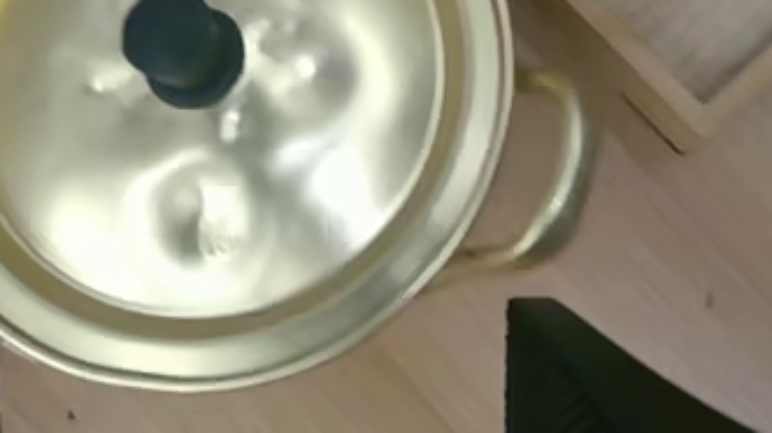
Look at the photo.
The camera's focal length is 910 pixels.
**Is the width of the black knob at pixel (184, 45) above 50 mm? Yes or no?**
no

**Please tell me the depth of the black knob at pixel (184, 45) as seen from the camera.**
Close to 216 mm.

